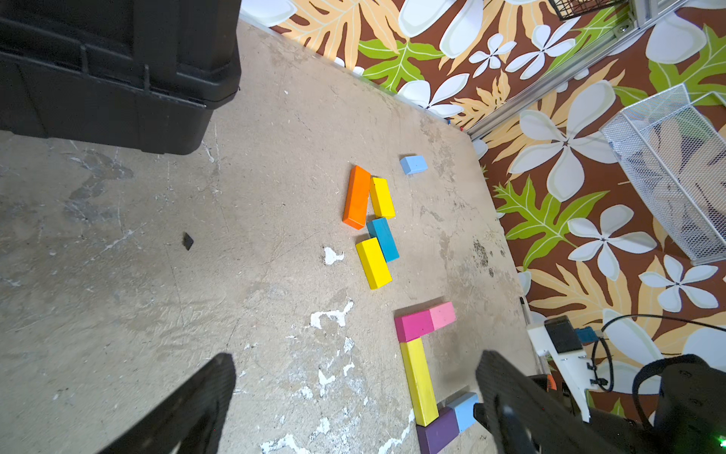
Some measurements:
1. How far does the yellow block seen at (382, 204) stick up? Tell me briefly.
Its top is 1.8 cm up.
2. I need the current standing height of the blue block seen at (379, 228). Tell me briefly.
It stands 1.6 cm high.
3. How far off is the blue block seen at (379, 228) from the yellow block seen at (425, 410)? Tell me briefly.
I'd say 22.1 cm.
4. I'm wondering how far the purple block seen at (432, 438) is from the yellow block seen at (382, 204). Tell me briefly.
It's about 28.5 cm.
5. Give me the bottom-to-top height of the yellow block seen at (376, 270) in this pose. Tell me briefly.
Its top is 1.6 cm up.
